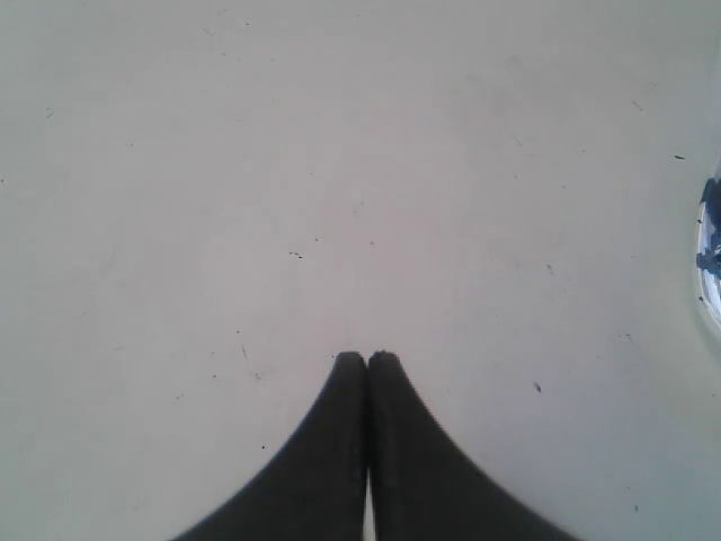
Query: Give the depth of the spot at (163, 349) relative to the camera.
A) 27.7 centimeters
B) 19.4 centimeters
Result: A)
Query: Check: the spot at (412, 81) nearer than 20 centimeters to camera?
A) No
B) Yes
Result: A)
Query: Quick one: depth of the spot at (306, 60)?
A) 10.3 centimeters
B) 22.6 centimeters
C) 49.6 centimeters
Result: C)
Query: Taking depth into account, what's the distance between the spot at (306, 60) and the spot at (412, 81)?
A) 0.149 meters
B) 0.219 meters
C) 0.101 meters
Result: C)
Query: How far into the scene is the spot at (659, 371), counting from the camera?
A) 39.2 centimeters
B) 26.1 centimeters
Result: B)
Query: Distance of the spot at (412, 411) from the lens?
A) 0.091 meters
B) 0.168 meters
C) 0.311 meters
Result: A)
